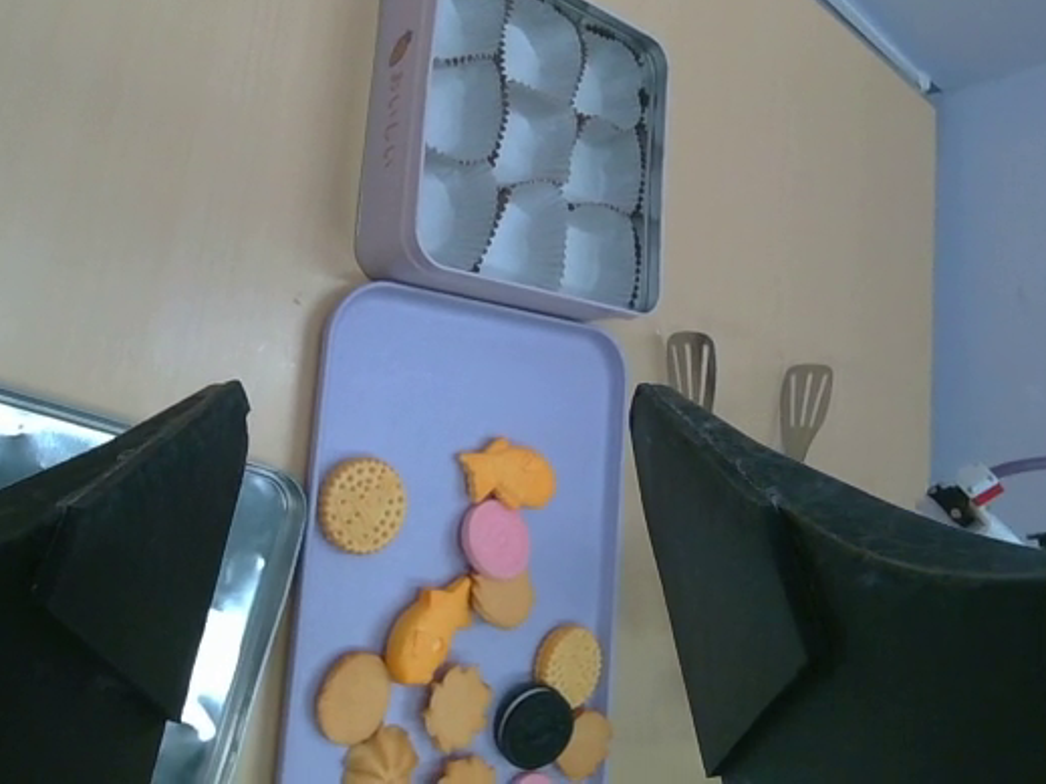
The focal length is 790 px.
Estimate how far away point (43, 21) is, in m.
0.340
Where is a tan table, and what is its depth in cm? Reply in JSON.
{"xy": [83, 119], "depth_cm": 34.7}
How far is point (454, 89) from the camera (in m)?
0.435
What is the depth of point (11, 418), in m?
0.317
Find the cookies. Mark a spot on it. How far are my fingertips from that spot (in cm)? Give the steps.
Where the fingertips would meet: at (438, 397), depth ≈ 14.9 cm
Cookies: at (434, 629), depth ≈ 41.3 cm
Forward = object depth - fingertip depth = 41.3 - 14.9 = 26.4 cm
Right of the fingertips ≈ -1.2 cm
Down from the fingertips ≈ 15.1 cm
Straight-line distance = sqrt(forward^2 + right^2 + down^2) = sqrt(26.4^2 + (-1.2)^2 + 15.1^2) = 30.4 cm
